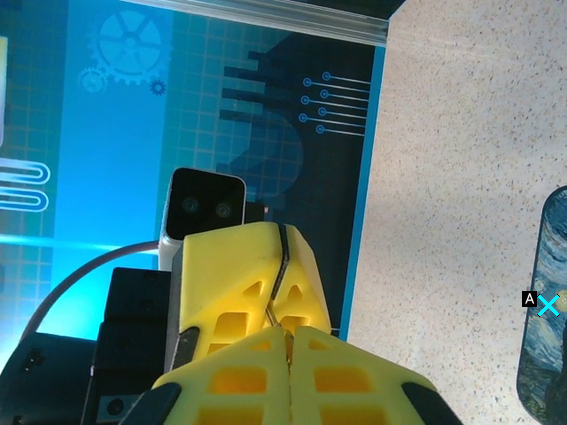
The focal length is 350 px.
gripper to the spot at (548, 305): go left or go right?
right

